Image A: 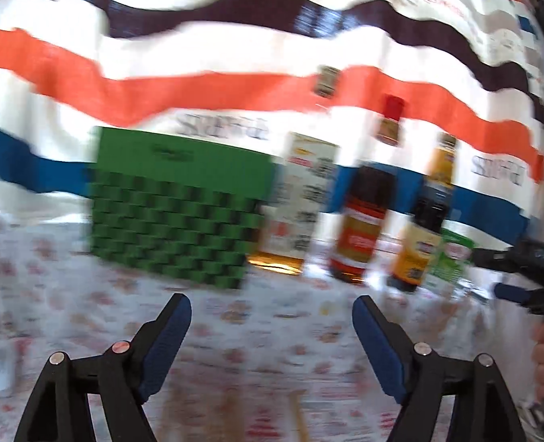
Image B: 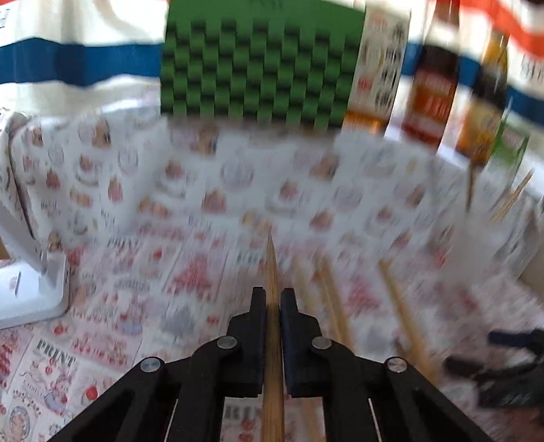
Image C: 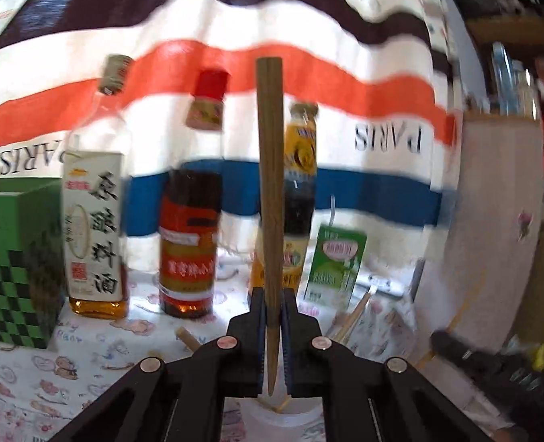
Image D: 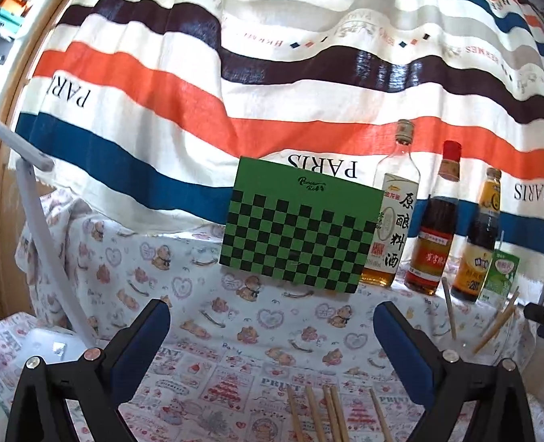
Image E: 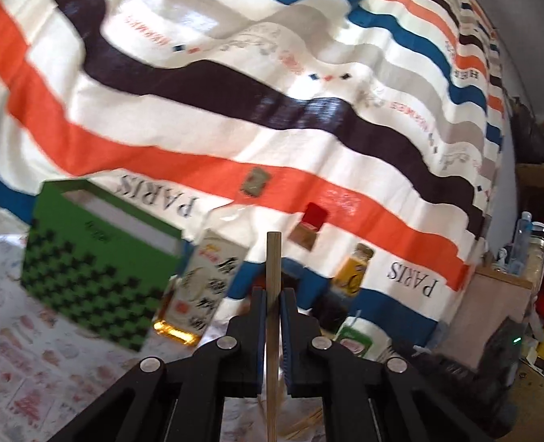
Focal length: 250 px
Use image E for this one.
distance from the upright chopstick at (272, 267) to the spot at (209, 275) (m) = 0.18
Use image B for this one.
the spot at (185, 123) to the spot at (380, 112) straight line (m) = 0.22
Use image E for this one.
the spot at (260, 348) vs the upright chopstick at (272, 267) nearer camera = spot at (260, 348)
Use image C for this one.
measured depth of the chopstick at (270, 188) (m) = 0.08
